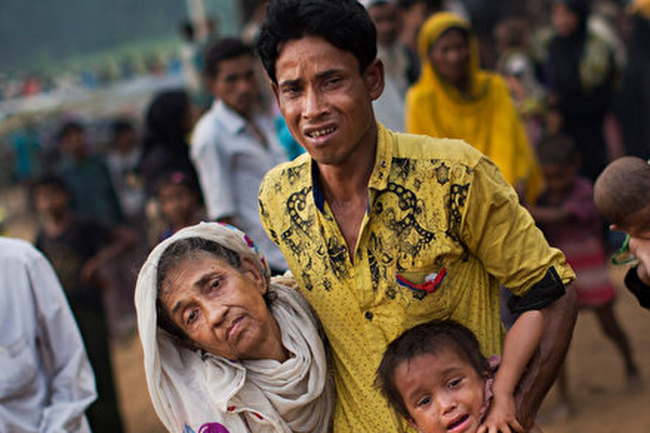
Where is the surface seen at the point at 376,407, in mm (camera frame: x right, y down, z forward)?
(124, 458, 2607)

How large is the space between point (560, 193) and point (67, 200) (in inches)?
141

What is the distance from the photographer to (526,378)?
2515mm

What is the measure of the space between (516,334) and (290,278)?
636 millimetres

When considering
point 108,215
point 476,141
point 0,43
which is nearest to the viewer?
point 476,141

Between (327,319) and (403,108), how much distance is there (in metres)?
4.14

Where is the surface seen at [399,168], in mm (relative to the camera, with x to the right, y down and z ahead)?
(174, -112, 2565)

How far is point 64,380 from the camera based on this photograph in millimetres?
3963

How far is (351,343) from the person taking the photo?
2.64 meters

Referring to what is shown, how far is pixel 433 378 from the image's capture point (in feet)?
7.98

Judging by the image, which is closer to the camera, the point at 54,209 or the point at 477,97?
the point at 477,97

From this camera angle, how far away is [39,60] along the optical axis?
7472 cm

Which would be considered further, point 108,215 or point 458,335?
point 108,215

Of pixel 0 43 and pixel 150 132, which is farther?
pixel 0 43

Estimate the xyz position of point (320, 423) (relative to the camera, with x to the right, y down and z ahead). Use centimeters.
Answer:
(-1, 50, 264)

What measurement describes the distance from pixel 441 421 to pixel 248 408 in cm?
44

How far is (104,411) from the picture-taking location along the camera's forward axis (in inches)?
328

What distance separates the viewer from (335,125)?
98.6 inches

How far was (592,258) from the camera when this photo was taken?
675 centimetres

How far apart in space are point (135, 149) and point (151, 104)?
22.3 ft

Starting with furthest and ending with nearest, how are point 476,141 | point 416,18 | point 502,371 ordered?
point 416,18 > point 476,141 > point 502,371

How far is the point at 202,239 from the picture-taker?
266 centimetres

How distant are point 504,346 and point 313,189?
0.60 m
